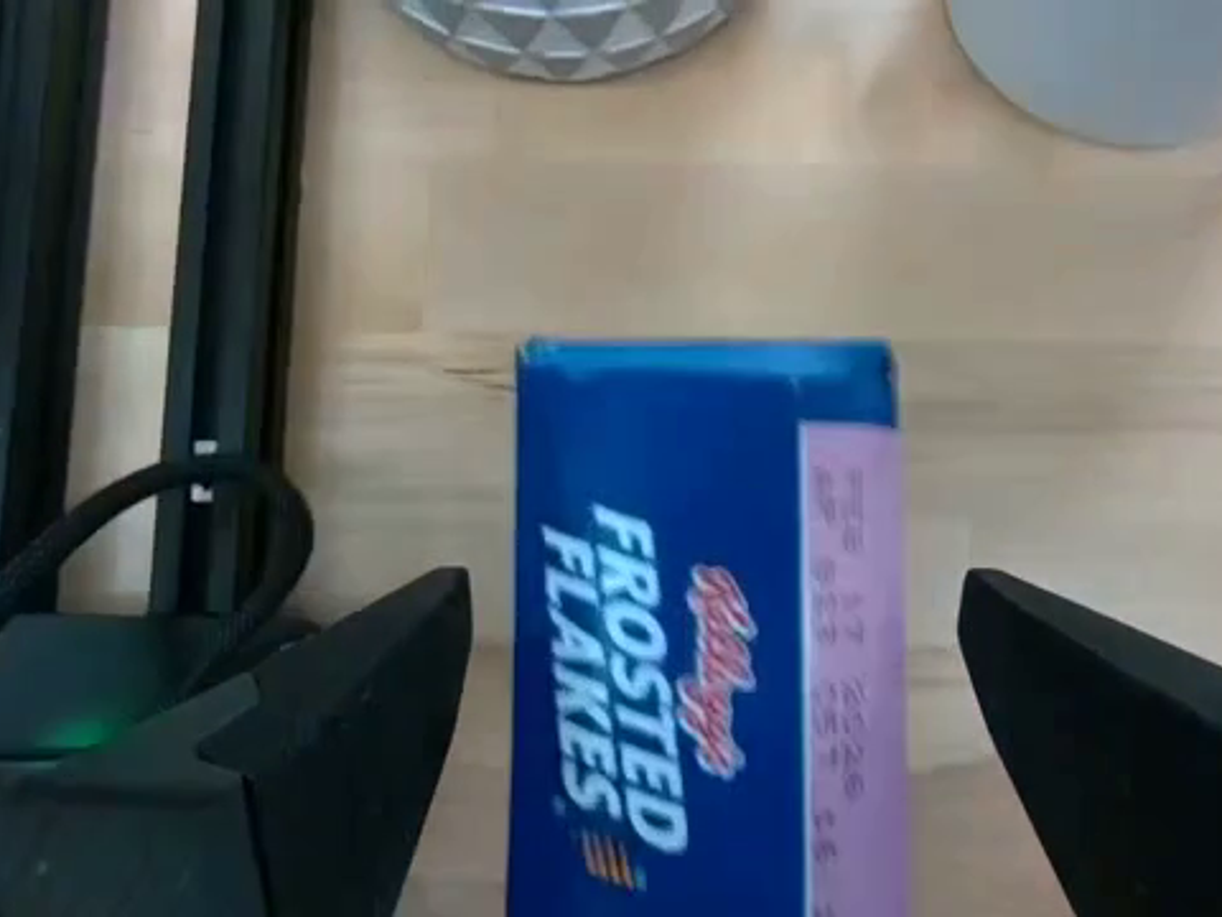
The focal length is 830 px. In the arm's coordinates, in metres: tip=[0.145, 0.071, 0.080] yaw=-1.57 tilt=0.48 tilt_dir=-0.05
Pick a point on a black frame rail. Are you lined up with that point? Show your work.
Black frame rail: at (31, 80)
Going straight down, the gripper lands at: (685, 593)
Gap right in the image ≈ -0.158 m
Gap up in the image ≈ 0.122 m
Image right, in the arm's axes = (cos(yaw), sin(yaw)) = (cos(-1.57), sin(-1.57)) = (0.001, -1.000)
Image up, in the arm's axes = (-sin(yaw), cos(yaw)) = (1.000, 0.001)
Move = gap right × image right + gap up × image up = -0.158 × (0.001, -1.000) + 0.122 × (1.000, 0.001) = (0.122, 0.158) m
Target = tip + move = (0.145, 0.071) + (0.122, 0.158) = (0.267, 0.229) m
Distance to move = √(0.122² + 0.158²) = 0.200 m
Lined up (within 0.02 m)? 0.200 ≥ 0.02, so no
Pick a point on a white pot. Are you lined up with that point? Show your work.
White pot: at (1141, 72)
Going straight down, the gripper lands at: (685, 593)
Gap right in the image ≈ 0.108 m
Gap up in the image ≈ 0.122 m
Image right, in the arm's axes = (cos(yaw), sin(yaw)) = (cos(-1.57), sin(-1.57)) = (0.001, -1.000)
Image up, in the arm's axes = (-sin(yaw), cos(yaw)) = (1.000, 0.001)
Move = gap right × image right + gap up × image up = 0.108 × (0.001, -1.000) + 0.122 × (1.000, 0.001) = (0.122, -0.108) m
Target = tip + move = (0.145, 0.071) + (0.122, -0.108) = (0.267, -0.037) m
Distance to move = √(0.122² + (-0.108)²) = 0.163 m
Lined up (within 0.02 m)? 0.163 ≥ 0.02, so no
